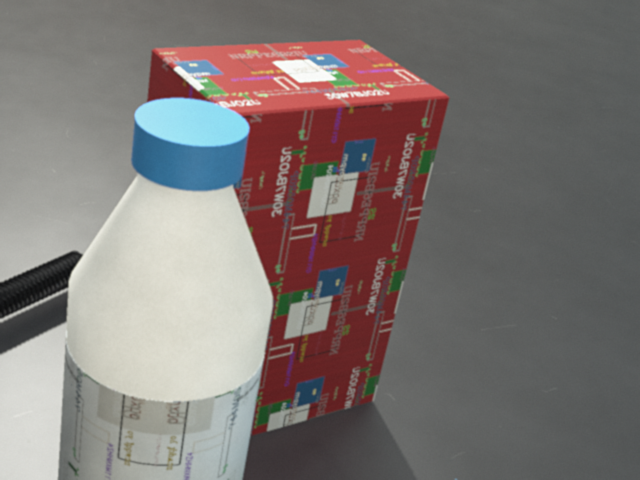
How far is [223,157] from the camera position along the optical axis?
0.26 meters

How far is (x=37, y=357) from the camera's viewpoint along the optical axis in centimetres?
44.5

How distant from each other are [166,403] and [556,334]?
12.30 inches

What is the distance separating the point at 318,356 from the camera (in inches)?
16.57

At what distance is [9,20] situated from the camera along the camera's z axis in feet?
2.66

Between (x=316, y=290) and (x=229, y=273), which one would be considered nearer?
(x=229, y=273)

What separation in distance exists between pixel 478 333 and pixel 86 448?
0.28m

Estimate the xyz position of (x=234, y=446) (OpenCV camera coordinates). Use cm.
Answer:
(-2.5, 6.2, 29.8)

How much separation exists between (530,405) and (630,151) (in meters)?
0.38

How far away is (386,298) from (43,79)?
0.39 meters

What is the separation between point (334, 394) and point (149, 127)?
0.21 meters

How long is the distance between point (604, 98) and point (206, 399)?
0.70m

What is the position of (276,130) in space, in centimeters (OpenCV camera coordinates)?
(-1.5, -3.8, 34.7)

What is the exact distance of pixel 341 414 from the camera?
447 mm

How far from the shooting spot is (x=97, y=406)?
27.9 centimetres

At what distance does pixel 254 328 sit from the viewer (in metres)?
0.28

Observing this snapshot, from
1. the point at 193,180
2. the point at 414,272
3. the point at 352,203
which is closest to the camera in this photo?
the point at 193,180

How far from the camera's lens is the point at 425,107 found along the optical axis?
1.251ft

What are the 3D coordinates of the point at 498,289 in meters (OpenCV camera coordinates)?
(0.101, 0.028, 0.568)

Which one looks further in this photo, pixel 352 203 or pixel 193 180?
pixel 352 203

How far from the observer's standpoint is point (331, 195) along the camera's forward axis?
0.38 metres

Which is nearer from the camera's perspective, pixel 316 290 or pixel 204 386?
pixel 204 386

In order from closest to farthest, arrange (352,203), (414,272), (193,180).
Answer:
(193,180), (352,203), (414,272)
